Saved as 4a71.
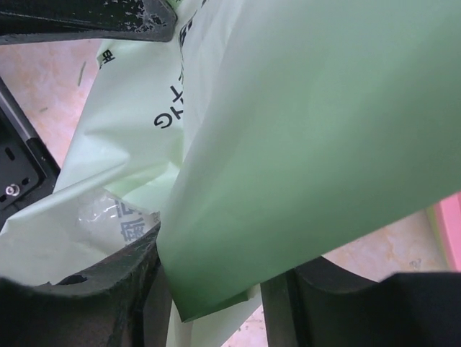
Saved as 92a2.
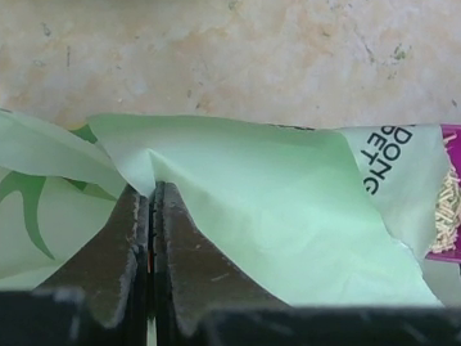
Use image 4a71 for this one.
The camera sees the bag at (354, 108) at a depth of 5.4 cm.
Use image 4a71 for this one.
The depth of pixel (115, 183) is 13.1 cm.
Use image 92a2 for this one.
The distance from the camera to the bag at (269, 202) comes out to 17.5 cm.
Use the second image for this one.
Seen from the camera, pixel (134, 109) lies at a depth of 40.0 cm.
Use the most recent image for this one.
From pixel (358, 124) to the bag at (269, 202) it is 34.1 cm.
